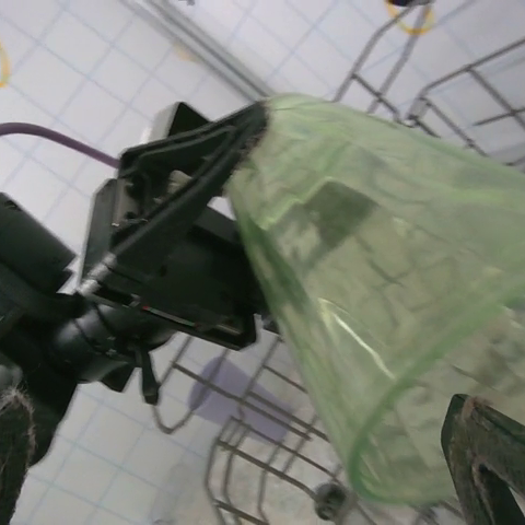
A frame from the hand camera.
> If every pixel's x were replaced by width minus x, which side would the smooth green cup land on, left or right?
Left.
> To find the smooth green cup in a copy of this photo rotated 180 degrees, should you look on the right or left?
Left.
